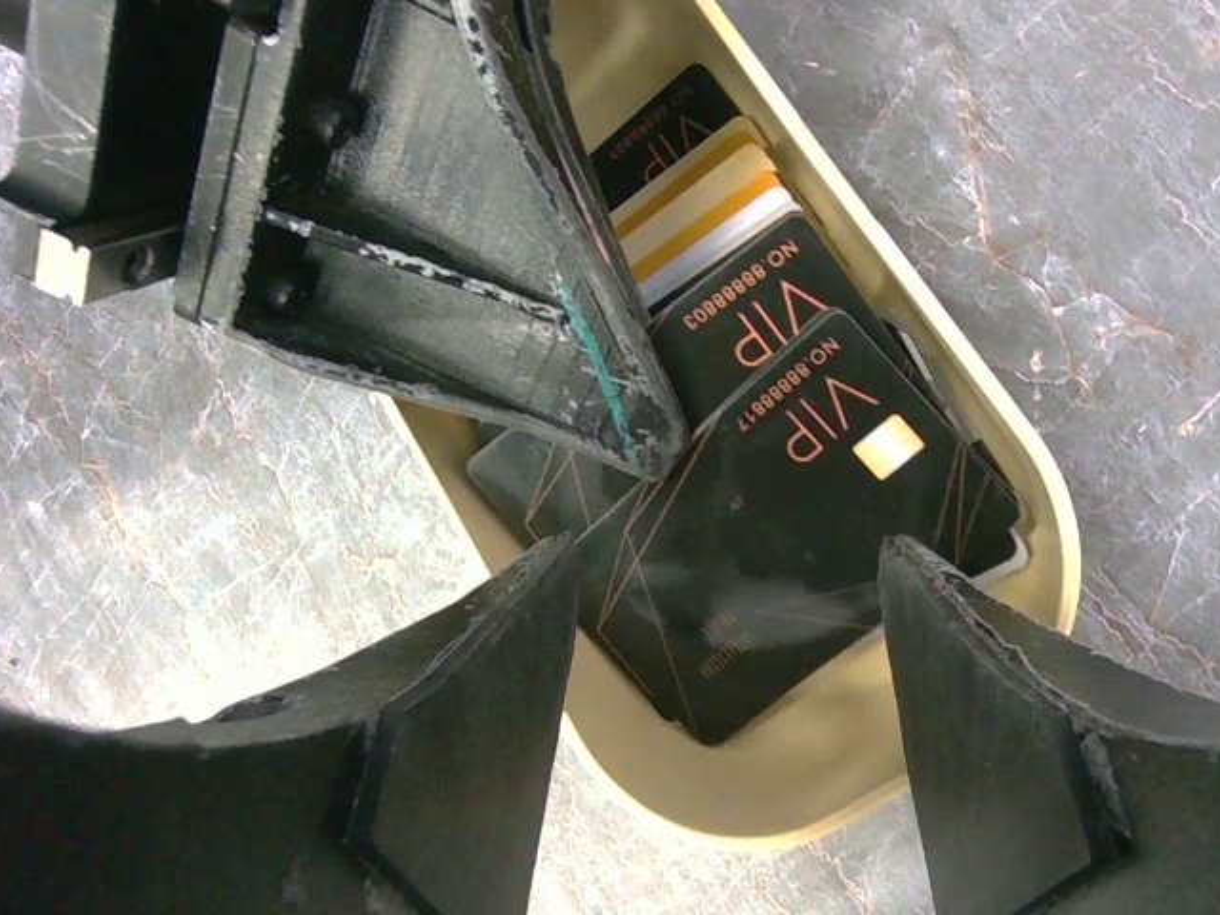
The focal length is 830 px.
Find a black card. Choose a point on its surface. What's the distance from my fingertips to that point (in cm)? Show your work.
Where the fingertips would meet: at (726, 553), depth ~ 15.0 cm
Black card: at (731, 557), depth ~ 16.5 cm
Ahead = object depth - fingertip depth = 16.5 - 15.0 = 1.5 cm
Right of the fingertips ~ 0.1 cm
Down from the fingertips ~ 0.3 cm
Distance = sqrt(ahead**2 + right**2 + down**2) = sqrt(1.5**2 + 0.1**2 + 0.3**2) = 1.5 cm
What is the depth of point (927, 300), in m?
0.14
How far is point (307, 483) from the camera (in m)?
0.23
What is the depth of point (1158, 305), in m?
0.17
